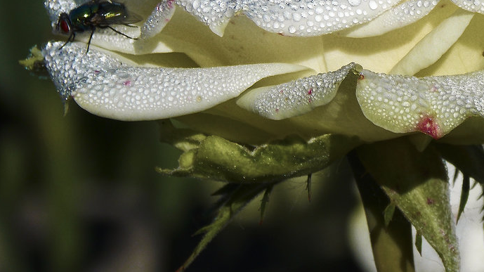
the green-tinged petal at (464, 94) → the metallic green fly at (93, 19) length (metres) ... 0.051
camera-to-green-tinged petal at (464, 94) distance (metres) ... 0.132
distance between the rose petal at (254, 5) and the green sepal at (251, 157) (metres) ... 0.019
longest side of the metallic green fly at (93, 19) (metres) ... 0.011
